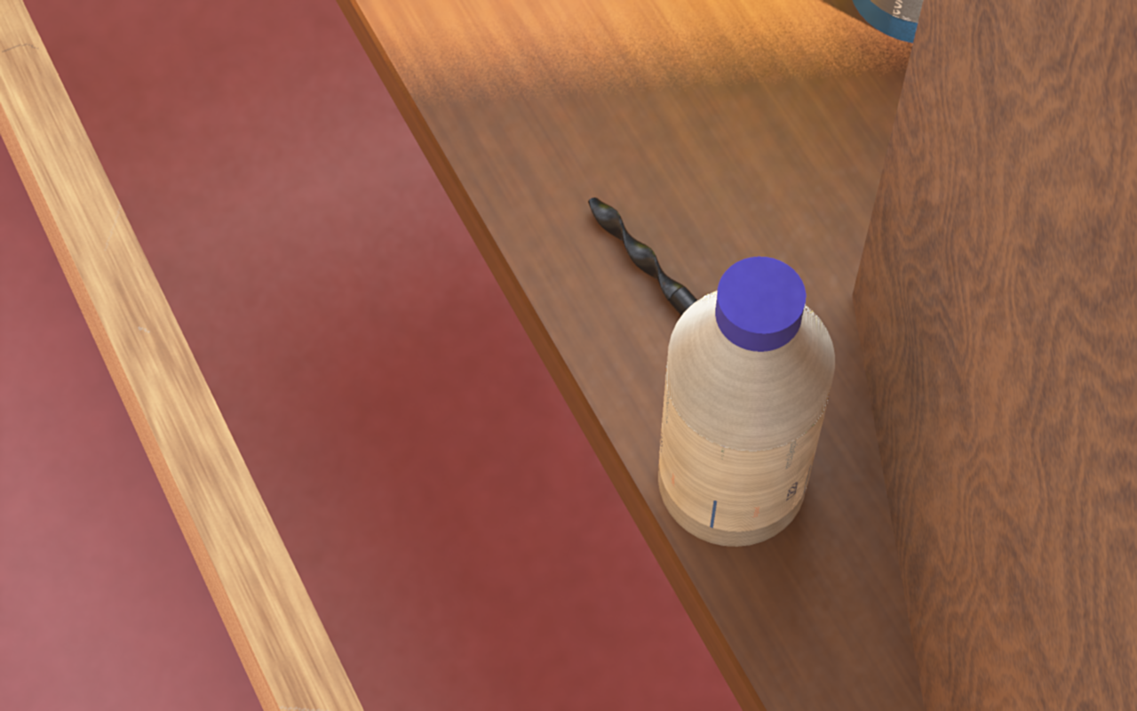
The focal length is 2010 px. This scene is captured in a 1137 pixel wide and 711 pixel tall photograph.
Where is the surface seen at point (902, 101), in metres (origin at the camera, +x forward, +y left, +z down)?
(0.720, -0.120, -0.091)

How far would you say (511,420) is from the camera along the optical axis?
183.7 cm

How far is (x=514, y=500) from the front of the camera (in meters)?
1.80

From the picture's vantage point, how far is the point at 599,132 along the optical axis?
35.02 inches

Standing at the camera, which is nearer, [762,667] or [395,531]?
[762,667]

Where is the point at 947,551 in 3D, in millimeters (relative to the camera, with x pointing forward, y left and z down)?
(703, -133, 69)

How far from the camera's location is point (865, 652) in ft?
2.54

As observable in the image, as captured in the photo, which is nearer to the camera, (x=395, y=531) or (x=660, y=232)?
(x=660, y=232)

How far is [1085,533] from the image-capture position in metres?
0.53

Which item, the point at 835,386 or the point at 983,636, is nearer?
the point at 983,636

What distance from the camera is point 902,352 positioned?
0.75m

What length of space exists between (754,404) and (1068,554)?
0.17 metres

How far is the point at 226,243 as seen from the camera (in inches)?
75.88

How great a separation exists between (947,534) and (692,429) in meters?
0.10

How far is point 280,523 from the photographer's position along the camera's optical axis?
179.0cm

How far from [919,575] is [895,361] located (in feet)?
0.27

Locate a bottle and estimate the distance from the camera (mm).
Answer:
[743,405], 699 mm

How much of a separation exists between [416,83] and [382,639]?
0.92 m
